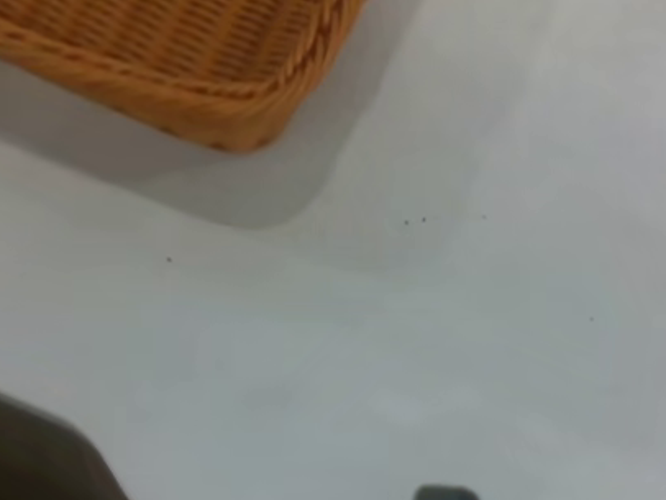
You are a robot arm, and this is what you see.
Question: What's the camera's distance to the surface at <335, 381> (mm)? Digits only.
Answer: 422

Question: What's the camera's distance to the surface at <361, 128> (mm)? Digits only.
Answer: 473

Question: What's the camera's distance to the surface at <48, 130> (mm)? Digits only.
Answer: 460

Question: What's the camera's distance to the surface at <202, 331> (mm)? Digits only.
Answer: 426

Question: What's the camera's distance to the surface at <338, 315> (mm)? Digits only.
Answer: 434

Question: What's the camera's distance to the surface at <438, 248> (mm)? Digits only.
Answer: 451

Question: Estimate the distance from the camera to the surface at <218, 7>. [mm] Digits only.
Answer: 479

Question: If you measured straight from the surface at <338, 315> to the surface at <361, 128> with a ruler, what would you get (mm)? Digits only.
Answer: 94

